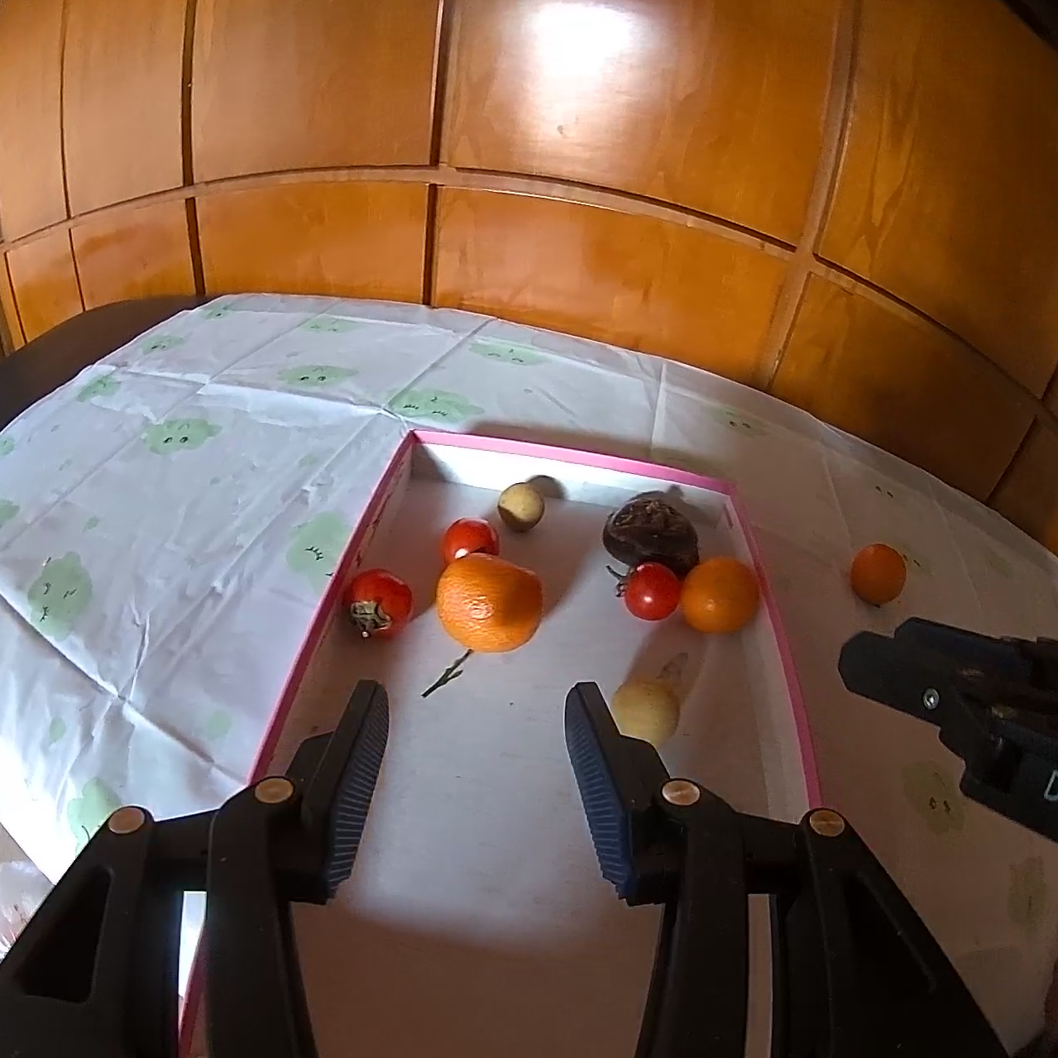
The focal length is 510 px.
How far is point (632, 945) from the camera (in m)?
0.13
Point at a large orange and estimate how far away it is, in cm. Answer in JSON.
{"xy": [489, 600], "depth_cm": 18.3}
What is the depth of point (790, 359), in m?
0.43
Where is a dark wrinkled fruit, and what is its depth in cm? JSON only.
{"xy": [645, 529], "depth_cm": 23.2}
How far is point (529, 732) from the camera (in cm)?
18.3
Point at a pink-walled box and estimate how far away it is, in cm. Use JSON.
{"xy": [476, 929], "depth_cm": 13.0}
